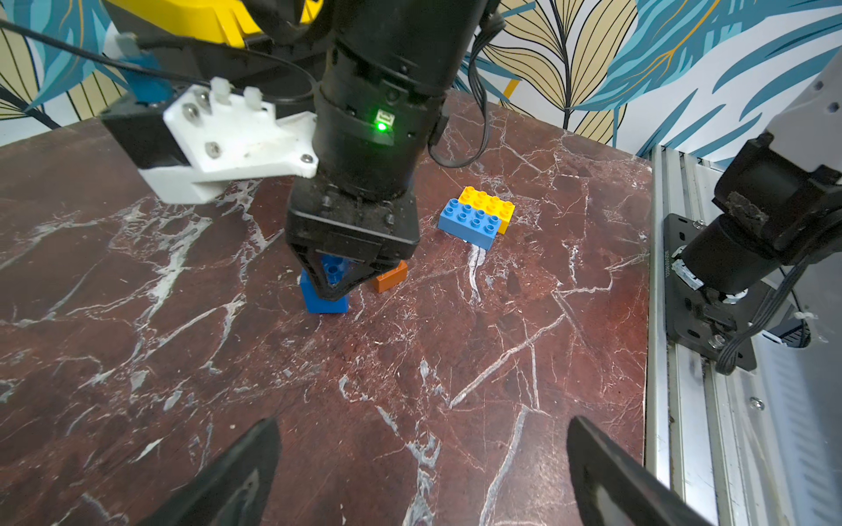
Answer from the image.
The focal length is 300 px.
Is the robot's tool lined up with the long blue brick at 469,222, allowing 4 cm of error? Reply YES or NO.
NO
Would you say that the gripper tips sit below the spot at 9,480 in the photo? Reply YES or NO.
NO
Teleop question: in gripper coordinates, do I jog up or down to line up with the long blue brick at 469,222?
down
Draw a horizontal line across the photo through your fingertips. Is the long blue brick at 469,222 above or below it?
above
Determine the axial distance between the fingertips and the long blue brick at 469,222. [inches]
9.7
